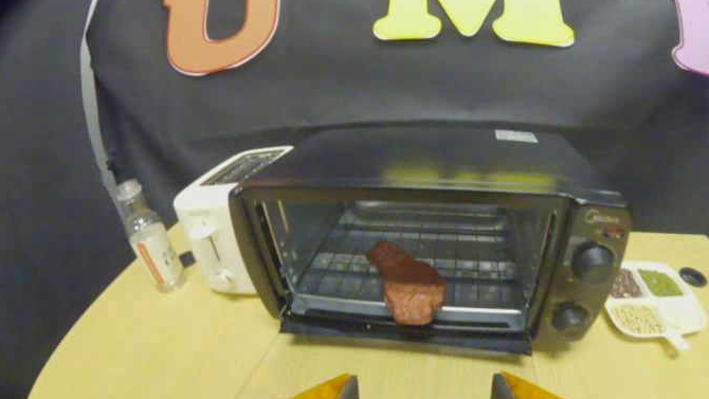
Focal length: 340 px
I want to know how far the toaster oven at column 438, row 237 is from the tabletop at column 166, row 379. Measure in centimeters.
40.2 centimeters.

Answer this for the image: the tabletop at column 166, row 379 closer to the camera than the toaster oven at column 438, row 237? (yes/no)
Yes.

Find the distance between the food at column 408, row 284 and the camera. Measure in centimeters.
31.3 centimeters.

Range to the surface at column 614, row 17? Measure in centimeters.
39.9 centimeters.

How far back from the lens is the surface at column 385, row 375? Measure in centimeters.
28.5 centimeters.

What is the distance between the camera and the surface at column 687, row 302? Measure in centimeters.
25.6 centimeters.

